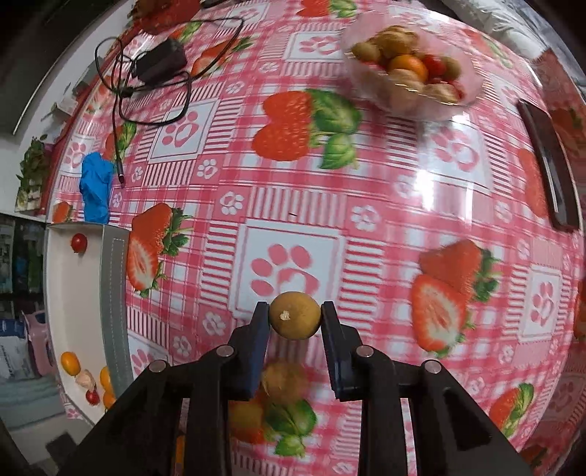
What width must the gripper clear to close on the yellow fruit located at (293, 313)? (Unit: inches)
About 1 inch

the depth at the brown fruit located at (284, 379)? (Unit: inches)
About 6 inches

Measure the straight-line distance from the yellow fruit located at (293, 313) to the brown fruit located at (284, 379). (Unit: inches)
About 3 inches

